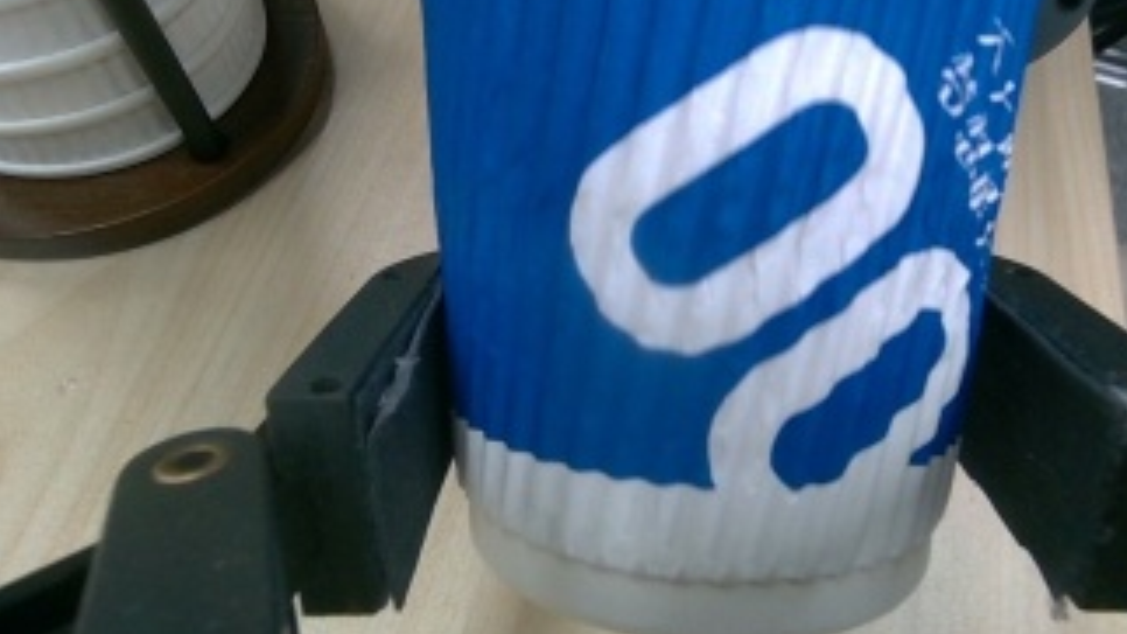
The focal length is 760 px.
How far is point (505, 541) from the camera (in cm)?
7.5
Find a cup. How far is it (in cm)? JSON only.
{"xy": [726, 222], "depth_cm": 5.8}
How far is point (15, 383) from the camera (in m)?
0.15
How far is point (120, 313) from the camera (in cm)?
16.0
